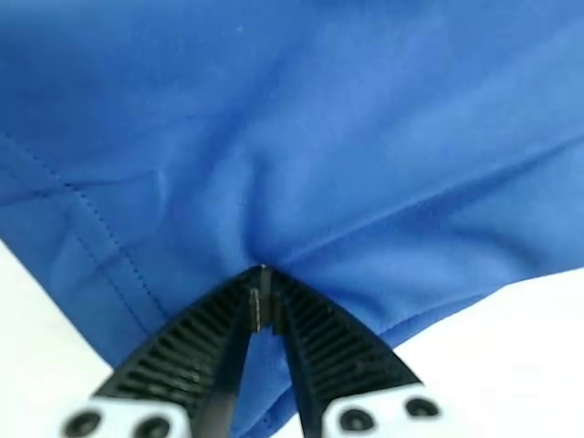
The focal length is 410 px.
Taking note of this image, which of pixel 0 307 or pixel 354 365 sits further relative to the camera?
pixel 0 307

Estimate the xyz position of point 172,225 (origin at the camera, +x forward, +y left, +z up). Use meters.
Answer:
(0.116, 0.034, -0.002)

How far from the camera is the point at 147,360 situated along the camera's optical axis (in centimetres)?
8.5

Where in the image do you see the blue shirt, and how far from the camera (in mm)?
[301,137], 112 mm

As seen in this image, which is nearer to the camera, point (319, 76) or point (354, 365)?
point (354, 365)

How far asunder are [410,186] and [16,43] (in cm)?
10.7

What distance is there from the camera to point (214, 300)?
0.343ft

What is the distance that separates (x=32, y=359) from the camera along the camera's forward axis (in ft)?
0.439

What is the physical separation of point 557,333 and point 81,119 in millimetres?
149

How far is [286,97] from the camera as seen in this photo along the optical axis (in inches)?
4.28

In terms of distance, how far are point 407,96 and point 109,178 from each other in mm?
84

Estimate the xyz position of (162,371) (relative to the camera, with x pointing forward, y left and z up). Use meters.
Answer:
(0.083, 0.026, -0.031)

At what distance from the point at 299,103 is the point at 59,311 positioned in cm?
9.7

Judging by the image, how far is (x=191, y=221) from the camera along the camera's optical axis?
0.377 ft

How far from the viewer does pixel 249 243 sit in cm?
11.9

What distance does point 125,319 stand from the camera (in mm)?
123

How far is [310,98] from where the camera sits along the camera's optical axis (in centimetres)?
11.0

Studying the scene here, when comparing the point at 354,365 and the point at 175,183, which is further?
the point at 175,183
